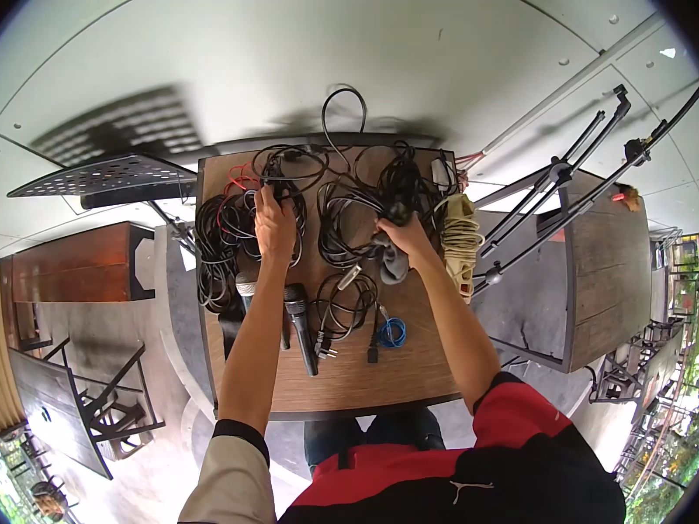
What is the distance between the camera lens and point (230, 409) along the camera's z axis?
255 millimetres

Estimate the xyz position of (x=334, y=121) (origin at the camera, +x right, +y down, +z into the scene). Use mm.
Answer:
(-30, -299, 512)

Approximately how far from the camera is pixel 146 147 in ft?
1.571

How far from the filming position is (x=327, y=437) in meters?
0.566

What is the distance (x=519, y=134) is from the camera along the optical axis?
1.782ft

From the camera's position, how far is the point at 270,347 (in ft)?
1.111

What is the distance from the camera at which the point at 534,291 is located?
4.546 ft

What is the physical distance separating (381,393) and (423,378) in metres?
0.103

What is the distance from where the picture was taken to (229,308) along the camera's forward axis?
1.663ft

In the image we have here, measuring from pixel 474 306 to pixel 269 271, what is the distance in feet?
4.220

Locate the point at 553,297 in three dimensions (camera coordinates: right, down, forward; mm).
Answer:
(1375, 221, 1408)

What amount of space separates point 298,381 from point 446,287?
363 millimetres

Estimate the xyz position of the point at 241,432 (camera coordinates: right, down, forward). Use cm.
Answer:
(-11.6, 18.6, 23.3)

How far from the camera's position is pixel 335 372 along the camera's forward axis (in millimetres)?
540

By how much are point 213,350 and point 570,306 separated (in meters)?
1.019

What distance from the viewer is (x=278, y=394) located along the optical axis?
1.726 feet

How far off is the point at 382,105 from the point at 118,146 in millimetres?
633

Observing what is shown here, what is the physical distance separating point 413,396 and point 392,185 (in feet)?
1.566
